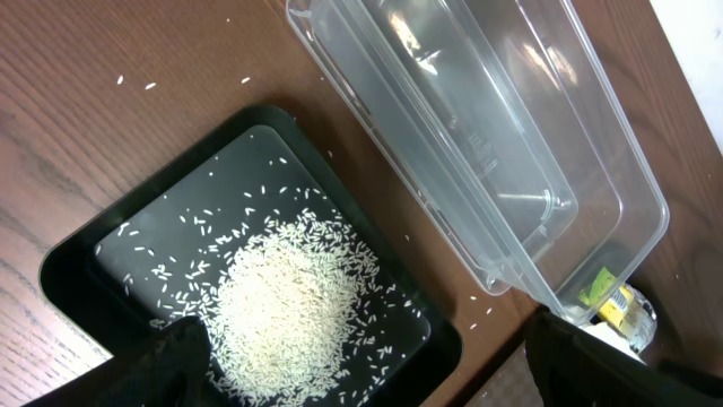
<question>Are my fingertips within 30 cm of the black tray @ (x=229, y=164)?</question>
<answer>Yes</answer>
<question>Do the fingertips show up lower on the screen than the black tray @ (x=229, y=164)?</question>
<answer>Yes</answer>
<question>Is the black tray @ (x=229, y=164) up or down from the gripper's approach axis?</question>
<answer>Down</answer>
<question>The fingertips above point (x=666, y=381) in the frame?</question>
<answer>Yes</answer>
